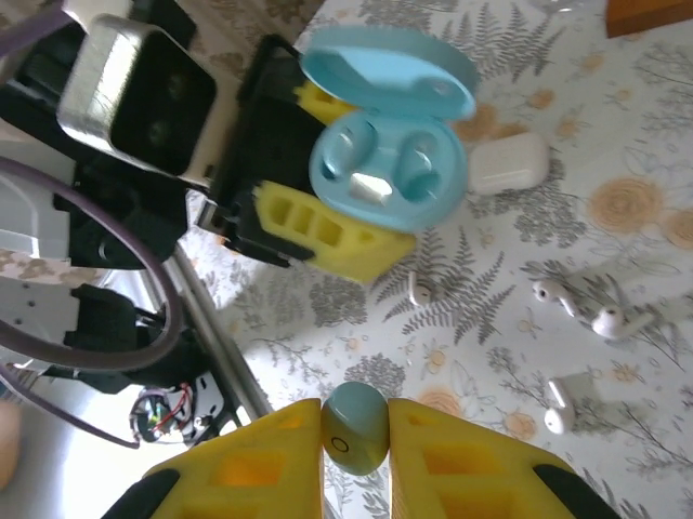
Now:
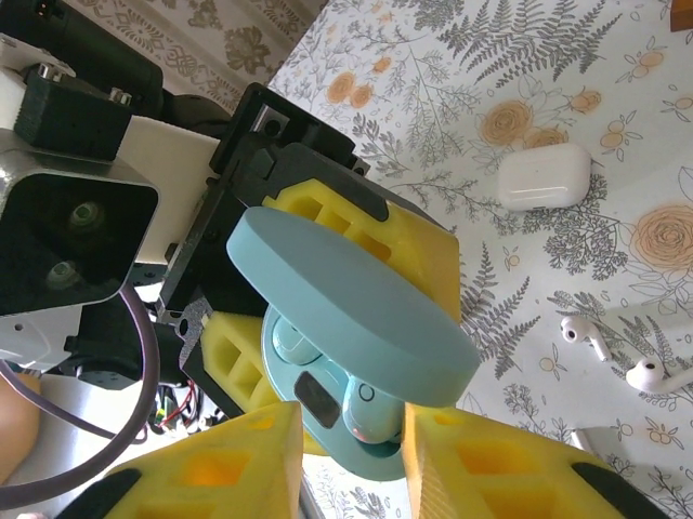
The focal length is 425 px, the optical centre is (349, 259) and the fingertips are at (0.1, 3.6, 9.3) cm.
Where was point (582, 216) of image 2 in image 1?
[545, 195]
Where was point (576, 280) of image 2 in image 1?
[544, 250]
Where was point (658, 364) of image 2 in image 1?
[618, 311]
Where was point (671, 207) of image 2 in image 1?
[619, 180]
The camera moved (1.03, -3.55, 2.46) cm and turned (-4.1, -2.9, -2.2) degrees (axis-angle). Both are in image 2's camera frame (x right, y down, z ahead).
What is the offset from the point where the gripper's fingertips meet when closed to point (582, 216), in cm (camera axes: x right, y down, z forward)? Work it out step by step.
Same point in image 1: (545, 195)
Lens distortion: small
With the camera's turn undone = (545, 195) rotated by (4.1, 2.9, 2.2) degrees = (578, 170)
Parallax in y = 170 - 216 = -46 px
Pixels from centre = 170 - 259 = -89 px
Depth = (focal length * move down - pixels from centre * move ahead) / parallax = (425 * (-3.55) - (-89) * 2.46) / (-46) = (-1508.75 - (-218.94)) / (-46) = -1289.81 / (-46) = 28.0 cm
Right of the camera ≈ 15.5 cm
Down from the camera ≈ -2.8 cm
Offset = (right, down, depth) - fingertips = (15.5, -2.8, 28.0) - (0.1, 3.6, 9.3) = (15.4, -6.4, 18.7) cm
If I closed now, would that point be between the fingertips? no
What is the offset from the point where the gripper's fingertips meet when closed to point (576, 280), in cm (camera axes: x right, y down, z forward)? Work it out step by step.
Same point in image 1: (544, 250)
Lens distortion: small
With the camera's turn undone = (544, 250) rotated by (4.1, 2.9, 2.2) degrees = (572, 227)
Parallax in y = 227 - 280 = -53 px
Pixels from centre = 227 - 259 = -32 px
Depth = (focal length * move down - pixels from centre * move ahead) / parallax = (425 * (-3.55) - (-32) * 2.46) / (-53) = (-1508.75 - (-78.72)) / (-53) = -1430.03 / (-53) = 27.0 cm
Right of the camera ≈ 14.6 cm
Down from the camera ≈ 1.4 cm
Offset = (right, down, depth) - fingertips = (14.6, 1.4, 27.0) - (0.1, 3.6, 9.3) = (14.5, -2.2, 17.7) cm
If I closed now, would that point be between the fingertips? no
